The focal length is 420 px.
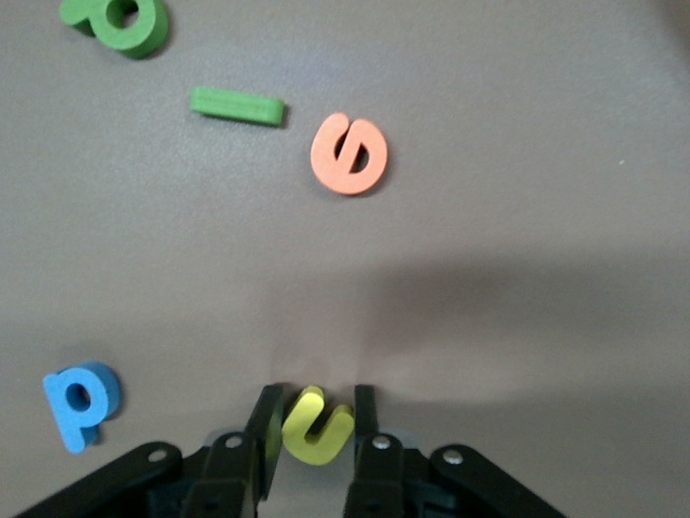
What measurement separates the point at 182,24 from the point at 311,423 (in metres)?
0.15

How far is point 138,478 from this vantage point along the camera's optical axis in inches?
3.99

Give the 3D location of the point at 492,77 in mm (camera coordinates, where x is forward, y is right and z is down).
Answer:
(138, 48, -61)

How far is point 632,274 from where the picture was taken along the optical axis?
0.14 m

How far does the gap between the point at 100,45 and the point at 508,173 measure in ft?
0.50

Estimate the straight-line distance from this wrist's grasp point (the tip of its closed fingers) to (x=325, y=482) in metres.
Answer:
0.03

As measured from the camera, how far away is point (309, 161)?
0.15m

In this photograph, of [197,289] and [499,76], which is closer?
[499,76]

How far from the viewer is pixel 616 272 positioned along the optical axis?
0.466 feet

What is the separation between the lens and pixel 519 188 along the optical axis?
142 mm

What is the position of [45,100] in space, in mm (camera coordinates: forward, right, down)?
(156, -114, -60)

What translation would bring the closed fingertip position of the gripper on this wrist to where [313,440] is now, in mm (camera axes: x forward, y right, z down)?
(-12, -2, 6)

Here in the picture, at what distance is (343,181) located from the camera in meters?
0.14

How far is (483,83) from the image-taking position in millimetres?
139

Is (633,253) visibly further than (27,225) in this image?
No

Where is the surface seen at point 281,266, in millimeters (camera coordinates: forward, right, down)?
(154, -24, 2)

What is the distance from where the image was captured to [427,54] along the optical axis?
140 mm

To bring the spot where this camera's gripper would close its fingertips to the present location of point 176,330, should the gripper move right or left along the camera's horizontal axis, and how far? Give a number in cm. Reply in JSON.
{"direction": "left", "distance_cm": 5.6}

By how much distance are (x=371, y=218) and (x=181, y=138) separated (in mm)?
76

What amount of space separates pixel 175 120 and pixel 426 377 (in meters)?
0.13

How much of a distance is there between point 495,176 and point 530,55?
0.04 metres

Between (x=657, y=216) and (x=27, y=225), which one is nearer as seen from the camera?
(x=657, y=216)

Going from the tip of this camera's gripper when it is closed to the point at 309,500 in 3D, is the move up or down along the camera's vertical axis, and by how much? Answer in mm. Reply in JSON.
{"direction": "down", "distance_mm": 36}

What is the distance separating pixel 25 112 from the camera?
0.517 feet

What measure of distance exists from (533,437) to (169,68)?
0.19 metres
